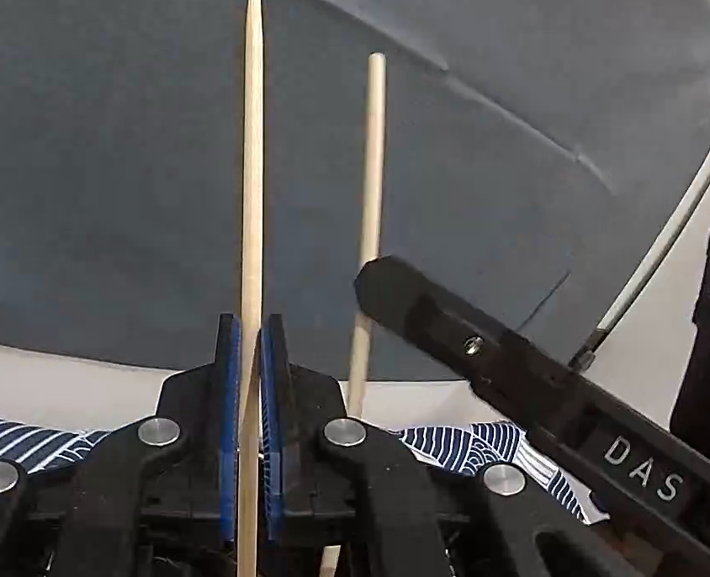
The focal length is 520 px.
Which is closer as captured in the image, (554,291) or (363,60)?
(363,60)

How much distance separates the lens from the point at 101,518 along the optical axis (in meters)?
0.058

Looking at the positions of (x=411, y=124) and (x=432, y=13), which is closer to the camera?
(x=432, y=13)

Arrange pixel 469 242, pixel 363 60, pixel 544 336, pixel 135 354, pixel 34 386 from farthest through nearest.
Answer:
pixel 544 336, pixel 469 242, pixel 135 354, pixel 34 386, pixel 363 60

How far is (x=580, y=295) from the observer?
0.684 meters

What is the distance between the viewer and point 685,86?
51.6 centimetres

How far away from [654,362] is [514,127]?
60.5 cm

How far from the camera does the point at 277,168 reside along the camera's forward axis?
1.061 feet

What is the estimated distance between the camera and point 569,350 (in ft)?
2.659

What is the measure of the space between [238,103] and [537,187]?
310mm

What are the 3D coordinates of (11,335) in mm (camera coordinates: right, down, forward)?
(-244, 43, 316)

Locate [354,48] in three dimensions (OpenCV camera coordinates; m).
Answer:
(0.004, -0.144, 0.290)

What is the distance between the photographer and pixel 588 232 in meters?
0.580

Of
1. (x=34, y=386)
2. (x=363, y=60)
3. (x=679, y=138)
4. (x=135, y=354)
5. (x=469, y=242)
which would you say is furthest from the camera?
(x=679, y=138)

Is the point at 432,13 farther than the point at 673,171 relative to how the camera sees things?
No

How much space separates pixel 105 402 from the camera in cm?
36.7

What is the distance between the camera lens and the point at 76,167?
0.848 feet

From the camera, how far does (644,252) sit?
28.48 inches

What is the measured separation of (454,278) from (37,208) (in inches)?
14.66

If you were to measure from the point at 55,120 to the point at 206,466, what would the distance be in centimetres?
24.2

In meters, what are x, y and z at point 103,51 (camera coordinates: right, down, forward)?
(-0.127, -0.121, 0.223)

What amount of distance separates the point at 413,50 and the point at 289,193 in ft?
0.416

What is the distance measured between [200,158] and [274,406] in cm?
23.9
